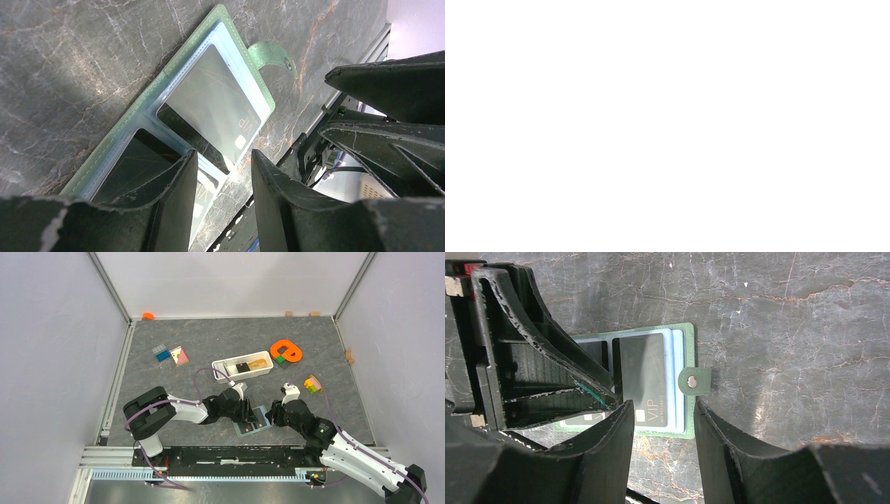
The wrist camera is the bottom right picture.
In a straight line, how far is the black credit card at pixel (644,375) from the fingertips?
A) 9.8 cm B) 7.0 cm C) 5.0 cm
B
